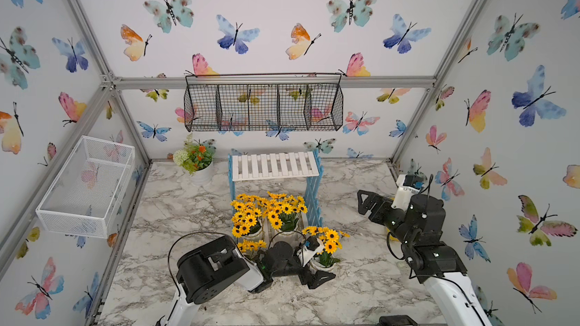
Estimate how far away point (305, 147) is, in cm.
122.2
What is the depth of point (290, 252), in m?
0.724
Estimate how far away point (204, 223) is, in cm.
101.9
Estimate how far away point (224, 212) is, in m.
1.053
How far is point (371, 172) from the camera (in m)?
1.195
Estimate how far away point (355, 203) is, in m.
1.081
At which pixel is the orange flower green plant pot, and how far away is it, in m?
(194, 157), 1.042 m
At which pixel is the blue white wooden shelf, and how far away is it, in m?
(265, 165), 0.835 m
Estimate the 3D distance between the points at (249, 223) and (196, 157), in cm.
39.6
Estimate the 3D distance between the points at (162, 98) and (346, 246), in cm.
90.4
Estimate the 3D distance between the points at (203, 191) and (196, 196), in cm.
4.1
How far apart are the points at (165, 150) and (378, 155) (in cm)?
101.6
